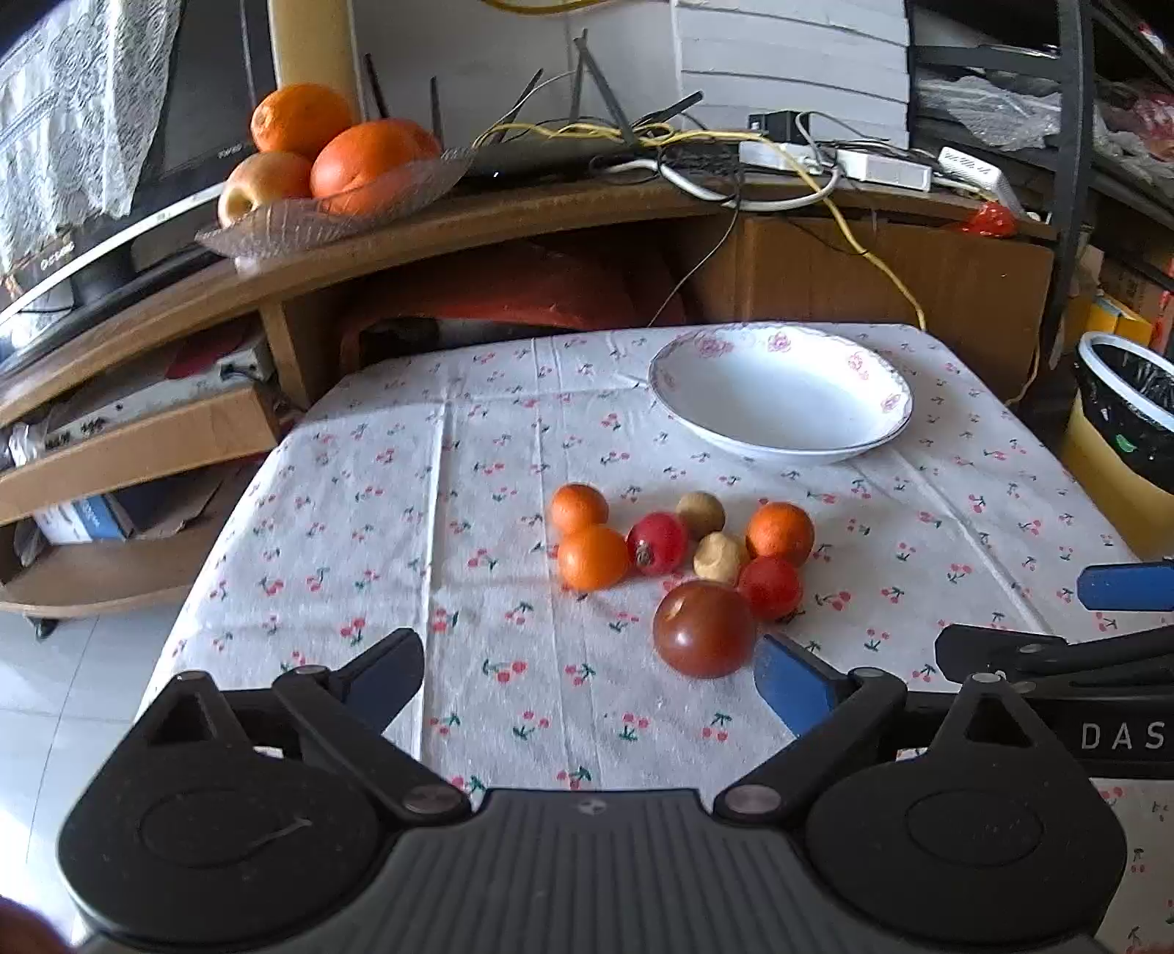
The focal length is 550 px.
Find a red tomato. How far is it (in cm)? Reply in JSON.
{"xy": [658, 541], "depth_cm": 25.2}
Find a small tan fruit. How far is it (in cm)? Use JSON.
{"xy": [719, 558], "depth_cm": 24.7}
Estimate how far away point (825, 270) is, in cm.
43.5
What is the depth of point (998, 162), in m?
0.520
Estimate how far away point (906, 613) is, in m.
0.230
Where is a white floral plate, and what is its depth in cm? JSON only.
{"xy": [780, 392], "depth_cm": 37.9}
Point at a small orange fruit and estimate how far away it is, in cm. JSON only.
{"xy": [780, 528], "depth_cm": 24.6}
